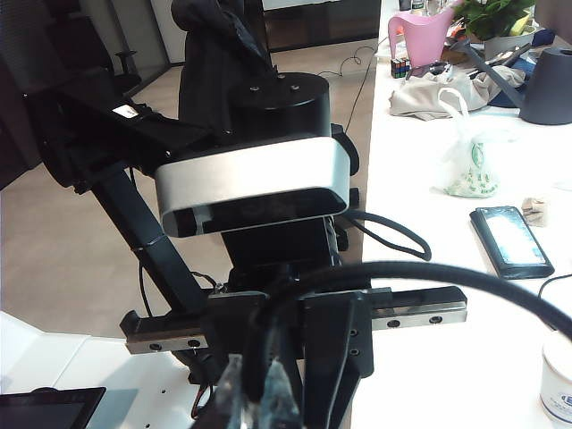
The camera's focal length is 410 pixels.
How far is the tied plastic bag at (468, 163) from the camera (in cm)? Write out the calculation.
Actual size ~ 19.7 cm
Edge pixels: (465, 101), (471, 197)
Apparent size = sqrt((471 - 465)**2 + (197 - 101)**2) = 96 px
Depth = focal length * actual size / apparent size = 410 * 19.7 / 96 = 84.1 cm
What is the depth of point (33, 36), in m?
3.352
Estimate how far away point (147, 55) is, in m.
4.885
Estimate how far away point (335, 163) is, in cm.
16.2
